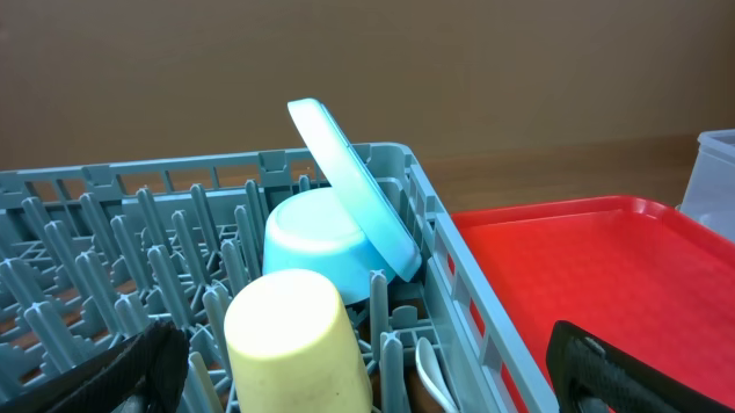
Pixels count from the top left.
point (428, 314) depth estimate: 315 mm
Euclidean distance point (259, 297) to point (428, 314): 173 mm
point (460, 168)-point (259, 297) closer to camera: point (259, 297)
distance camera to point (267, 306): 181 mm
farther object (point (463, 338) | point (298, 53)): point (298, 53)
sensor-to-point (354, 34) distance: 532 mm
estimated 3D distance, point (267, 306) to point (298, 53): 447 mm
